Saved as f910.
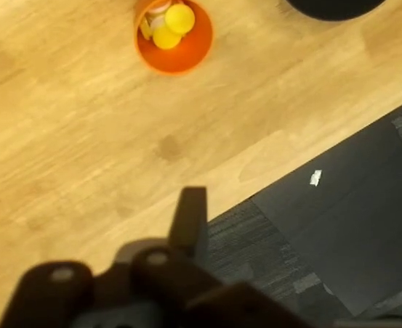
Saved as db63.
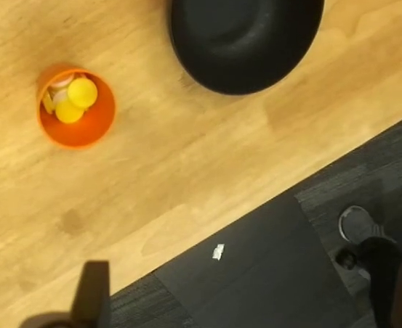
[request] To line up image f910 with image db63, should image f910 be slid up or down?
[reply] Down.
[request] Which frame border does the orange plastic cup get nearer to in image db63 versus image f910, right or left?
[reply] Left.
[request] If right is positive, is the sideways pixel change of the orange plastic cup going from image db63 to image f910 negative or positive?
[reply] Positive.
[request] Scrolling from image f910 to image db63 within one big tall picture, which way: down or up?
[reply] Up.
